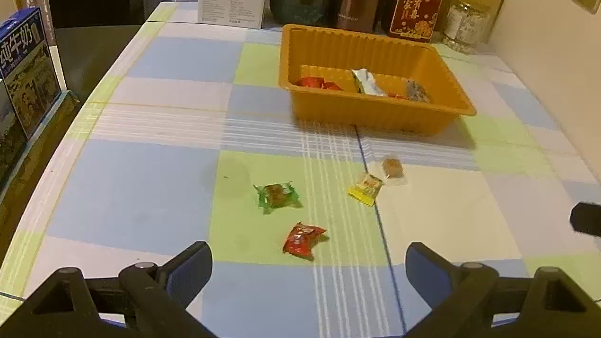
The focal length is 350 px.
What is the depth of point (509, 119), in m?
0.583
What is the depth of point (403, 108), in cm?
44.7
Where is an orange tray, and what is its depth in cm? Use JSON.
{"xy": [330, 55], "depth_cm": 58.7}
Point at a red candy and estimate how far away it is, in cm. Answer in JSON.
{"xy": [304, 236], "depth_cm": 32.7}
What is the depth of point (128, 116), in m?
0.422
